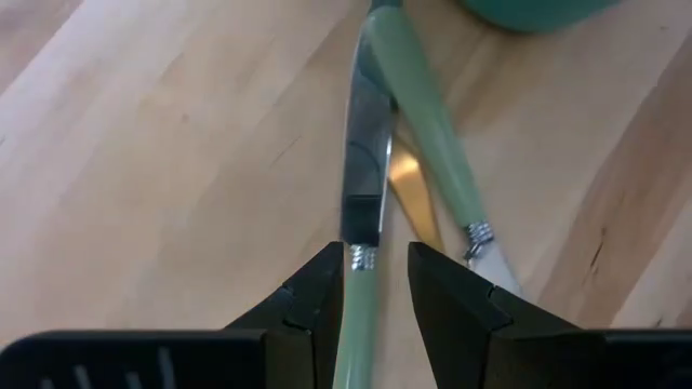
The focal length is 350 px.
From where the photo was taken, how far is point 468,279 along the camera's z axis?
0.256ft

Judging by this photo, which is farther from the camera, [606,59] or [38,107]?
[606,59]

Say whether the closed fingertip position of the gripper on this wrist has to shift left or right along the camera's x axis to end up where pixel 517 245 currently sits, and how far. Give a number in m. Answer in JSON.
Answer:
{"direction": "right", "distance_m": 0.064}

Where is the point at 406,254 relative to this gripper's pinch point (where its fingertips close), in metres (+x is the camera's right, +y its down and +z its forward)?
(0.014, 0.005, 0.037)

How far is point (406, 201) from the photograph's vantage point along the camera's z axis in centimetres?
14.4

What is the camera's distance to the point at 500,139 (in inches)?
6.03

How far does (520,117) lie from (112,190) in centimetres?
17.4

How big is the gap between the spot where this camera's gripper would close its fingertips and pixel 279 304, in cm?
5.0

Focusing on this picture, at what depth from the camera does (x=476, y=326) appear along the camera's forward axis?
64 mm

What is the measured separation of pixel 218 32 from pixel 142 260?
98mm

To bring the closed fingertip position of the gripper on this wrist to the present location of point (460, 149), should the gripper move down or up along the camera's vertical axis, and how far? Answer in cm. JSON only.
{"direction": "up", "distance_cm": 3.9}

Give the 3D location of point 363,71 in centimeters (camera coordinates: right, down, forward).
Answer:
(0.6, -5.2, 14.4)

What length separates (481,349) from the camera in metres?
0.062

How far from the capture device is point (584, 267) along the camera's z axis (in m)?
0.155

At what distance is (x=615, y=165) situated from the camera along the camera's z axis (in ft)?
0.517

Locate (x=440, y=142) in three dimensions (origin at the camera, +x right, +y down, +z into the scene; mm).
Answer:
(38, -22, 143)

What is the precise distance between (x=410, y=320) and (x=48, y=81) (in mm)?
175

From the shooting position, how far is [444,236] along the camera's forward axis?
5.82 inches

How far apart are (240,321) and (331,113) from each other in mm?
104

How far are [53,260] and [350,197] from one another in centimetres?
11.9

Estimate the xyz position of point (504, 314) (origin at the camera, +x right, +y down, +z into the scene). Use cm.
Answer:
(2.8, 2.1, 6.2)

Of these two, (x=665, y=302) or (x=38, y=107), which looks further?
(x=665, y=302)

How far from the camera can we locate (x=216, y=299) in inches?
5.52

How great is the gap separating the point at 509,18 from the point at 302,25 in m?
0.087
